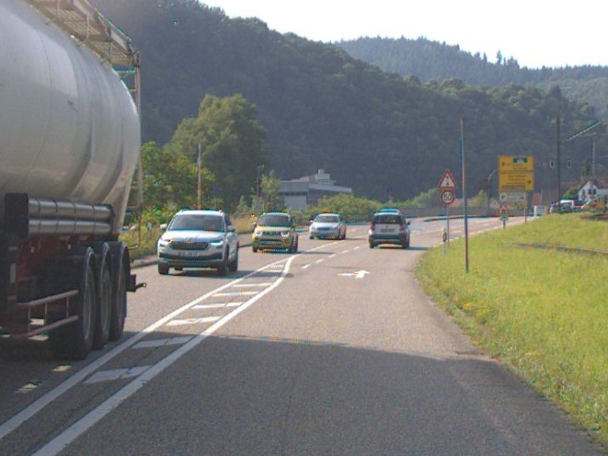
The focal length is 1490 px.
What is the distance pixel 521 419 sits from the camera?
37.7ft

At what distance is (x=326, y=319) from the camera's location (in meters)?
22.2

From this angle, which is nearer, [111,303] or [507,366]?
[507,366]

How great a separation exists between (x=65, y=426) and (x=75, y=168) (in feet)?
19.4

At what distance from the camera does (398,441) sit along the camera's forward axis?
10274 millimetres

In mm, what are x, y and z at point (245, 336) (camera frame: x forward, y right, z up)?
(18913, -744, -1326)

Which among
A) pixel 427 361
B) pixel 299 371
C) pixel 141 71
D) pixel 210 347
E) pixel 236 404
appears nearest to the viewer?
pixel 236 404

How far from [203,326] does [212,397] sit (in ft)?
26.0

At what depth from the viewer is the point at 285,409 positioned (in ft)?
38.8

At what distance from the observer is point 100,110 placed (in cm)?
1698

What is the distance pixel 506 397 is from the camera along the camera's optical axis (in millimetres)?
12808

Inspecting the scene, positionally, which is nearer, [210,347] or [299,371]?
[299,371]

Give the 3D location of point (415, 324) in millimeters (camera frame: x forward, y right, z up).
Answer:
(21250, 1592, -1323)

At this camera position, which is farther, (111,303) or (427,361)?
(111,303)

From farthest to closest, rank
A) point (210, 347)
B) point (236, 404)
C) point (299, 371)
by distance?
point (210, 347) > point (299, 371) > point (236, 404)

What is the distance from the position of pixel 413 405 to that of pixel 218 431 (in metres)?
2.17

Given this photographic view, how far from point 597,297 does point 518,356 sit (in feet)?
21.0

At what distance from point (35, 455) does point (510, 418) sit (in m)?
3.90

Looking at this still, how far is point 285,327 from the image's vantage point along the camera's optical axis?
67.3ft

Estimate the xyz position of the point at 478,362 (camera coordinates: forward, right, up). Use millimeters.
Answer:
(16110, 1897, -1391)

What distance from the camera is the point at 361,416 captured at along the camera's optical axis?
38.1ft

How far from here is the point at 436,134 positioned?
5861 cm

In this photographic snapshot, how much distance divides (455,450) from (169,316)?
12722mm
